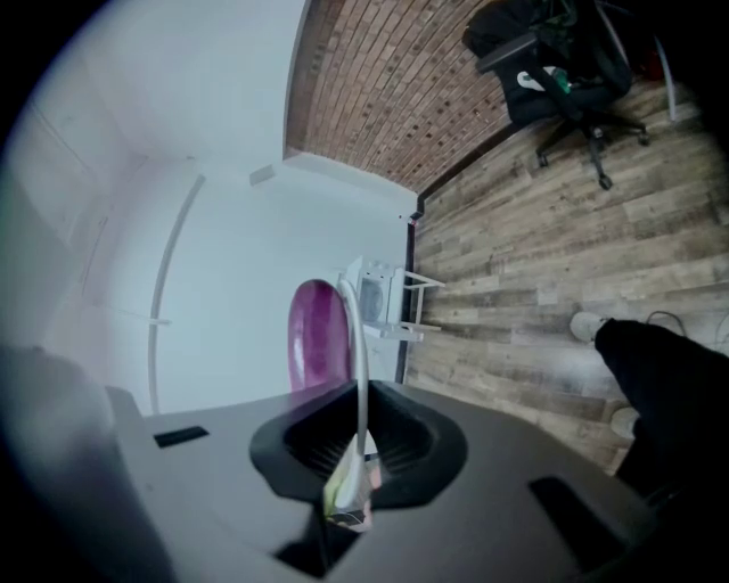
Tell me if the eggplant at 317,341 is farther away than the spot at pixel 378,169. Nope.
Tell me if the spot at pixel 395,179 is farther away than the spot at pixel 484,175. Yep.
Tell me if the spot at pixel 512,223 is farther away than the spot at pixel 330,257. Nope.
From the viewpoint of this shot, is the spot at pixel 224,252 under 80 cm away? Nope.
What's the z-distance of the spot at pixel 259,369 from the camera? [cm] 107 cm.
